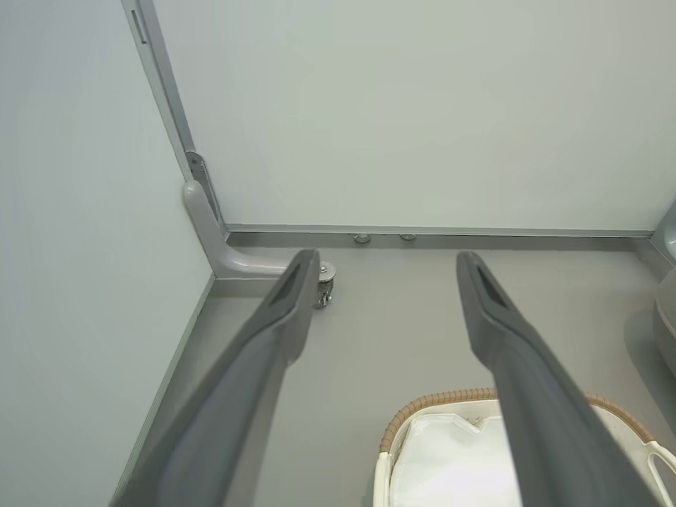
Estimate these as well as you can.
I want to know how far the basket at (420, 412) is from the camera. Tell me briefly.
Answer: Maybe 367mm.
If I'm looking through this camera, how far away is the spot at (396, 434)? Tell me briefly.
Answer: I'd say 351mm.
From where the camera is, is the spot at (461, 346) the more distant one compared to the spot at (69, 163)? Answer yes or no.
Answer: yes
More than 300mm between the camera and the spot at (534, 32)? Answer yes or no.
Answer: yes
